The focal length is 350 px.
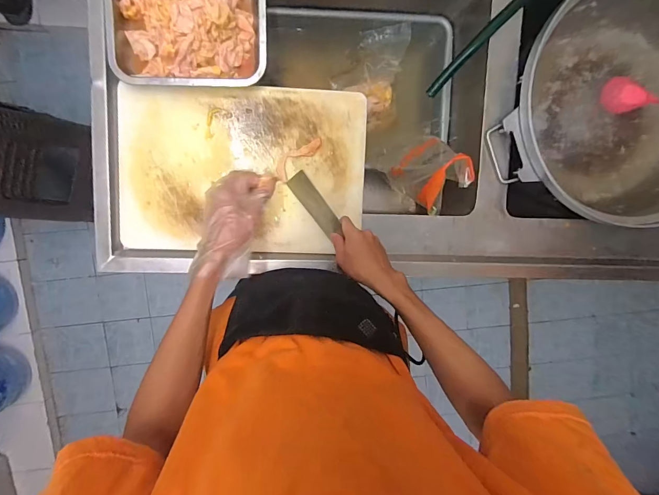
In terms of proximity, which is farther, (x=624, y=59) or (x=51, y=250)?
(x=51, y=250)

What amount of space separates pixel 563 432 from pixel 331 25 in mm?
870

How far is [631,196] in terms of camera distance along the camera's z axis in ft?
2.616

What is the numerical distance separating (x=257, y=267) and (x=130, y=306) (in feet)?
3.463

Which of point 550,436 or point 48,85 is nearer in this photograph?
point 550,436

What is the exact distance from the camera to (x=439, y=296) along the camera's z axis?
1.612m

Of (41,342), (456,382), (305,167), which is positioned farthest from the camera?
(41,342)

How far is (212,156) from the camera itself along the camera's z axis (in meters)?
0.625

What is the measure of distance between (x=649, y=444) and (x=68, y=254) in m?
2.874

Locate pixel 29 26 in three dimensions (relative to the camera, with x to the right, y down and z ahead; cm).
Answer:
(-110.6, -81.1, 122.3)

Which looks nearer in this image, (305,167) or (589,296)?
(305,167)

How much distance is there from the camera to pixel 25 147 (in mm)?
907

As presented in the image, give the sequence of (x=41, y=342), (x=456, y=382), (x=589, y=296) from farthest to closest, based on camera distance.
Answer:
(x=589, y=296) → (x=41, y=342) → (x=456, y=382)

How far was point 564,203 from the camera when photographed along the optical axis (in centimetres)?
70.1

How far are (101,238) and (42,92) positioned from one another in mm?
1197

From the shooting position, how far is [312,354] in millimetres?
436

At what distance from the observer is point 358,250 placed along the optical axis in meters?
0.574

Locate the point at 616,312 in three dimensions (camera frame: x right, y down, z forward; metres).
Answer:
(1.234, 0.284, 1.608)

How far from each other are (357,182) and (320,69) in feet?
1.326

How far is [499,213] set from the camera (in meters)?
0.728

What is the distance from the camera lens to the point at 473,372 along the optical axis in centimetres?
47.8

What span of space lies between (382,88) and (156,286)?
1.160 m

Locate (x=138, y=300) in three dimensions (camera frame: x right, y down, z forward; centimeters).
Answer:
(-80.8, 22.5, 140.4)
